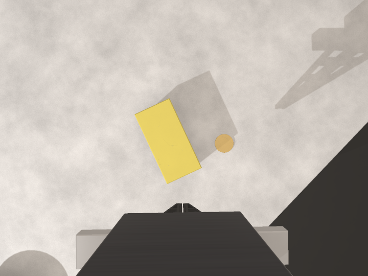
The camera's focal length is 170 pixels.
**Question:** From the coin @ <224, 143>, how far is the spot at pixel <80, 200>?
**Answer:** Close to 21.4 cm.

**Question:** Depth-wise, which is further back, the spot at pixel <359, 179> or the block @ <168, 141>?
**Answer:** I think the spot at pixel <359, 179>.

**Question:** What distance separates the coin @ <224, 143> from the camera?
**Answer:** 23.1 cm from the camera.

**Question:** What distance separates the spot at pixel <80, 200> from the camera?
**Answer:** About 23.3 cm from the camera.

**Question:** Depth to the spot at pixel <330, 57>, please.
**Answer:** The depth is 23.3 cm.

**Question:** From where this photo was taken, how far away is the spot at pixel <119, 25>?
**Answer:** I'd say 23.1 cm.

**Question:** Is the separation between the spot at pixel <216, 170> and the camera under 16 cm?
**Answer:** no

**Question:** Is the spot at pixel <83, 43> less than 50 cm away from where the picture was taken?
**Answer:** yes

